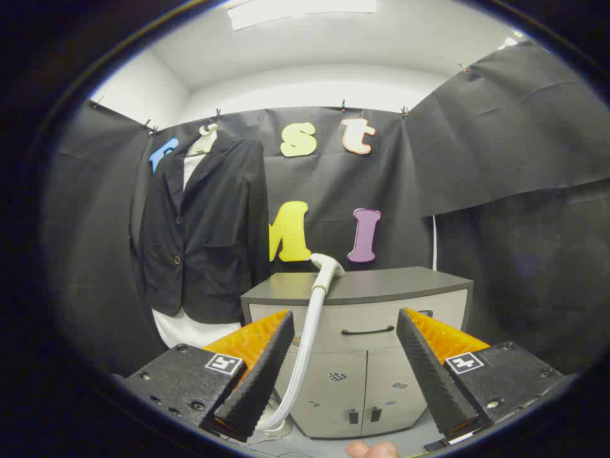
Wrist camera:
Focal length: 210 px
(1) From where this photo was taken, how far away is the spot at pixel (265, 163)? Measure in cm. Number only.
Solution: 107.4
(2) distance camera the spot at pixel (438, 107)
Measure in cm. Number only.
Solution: 70.2
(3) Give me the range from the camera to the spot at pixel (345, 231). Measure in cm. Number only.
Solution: 102.9
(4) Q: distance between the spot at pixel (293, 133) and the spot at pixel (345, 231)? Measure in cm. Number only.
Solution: 71.0
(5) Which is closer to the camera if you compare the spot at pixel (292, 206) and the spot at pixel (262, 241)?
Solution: spot at pixel (262, 241)
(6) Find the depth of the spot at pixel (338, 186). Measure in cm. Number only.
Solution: 103.1
